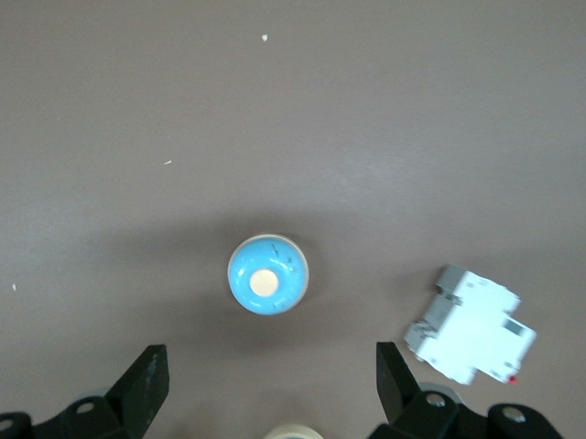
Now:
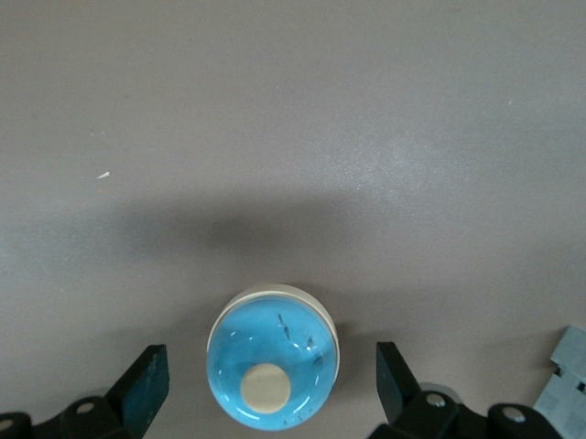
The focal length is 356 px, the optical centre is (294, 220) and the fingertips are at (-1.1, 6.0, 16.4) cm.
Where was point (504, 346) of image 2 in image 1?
[408, 276]
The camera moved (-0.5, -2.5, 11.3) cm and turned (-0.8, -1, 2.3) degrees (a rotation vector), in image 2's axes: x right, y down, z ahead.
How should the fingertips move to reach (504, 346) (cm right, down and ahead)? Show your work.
In image 1: (408, 276)
Lens distortion: small
Corrected for the turn = (408, 276) rotated by (0.8, 1, -2.3) degrees = (417, 266)
Disparity in x = 417 − 504 = -87 px
Pixels from centre = 417 − 294 = 123 px
Depth = (focal length × move right − pixels from centre × move ahead) ÷ disparity = (356 × (-0.5) − 123 × 11.3) ÷ (-87) = (-178 − 1389.9) ÷ (-87) = -1567.9 ÷ (-87) = 18.0 cm
Right of the camera = (x − centre x) × depth ÷ focal length = (504 − 294) × 18.0 ÷ 356 = 10.6 cm
Down from the camera = (y − centre y) × depth ÷ focal length = (346 − 220) × 18.0 ÷ 356 = 6.4 cm
Offset = (right, down, depth) − fingertips = (10.6, 6.4, 18.0) − (-1.1, 6.0, 16.4) = (11.7, 0.4, 1.6) cm
Is that point where the fingertips would close? no
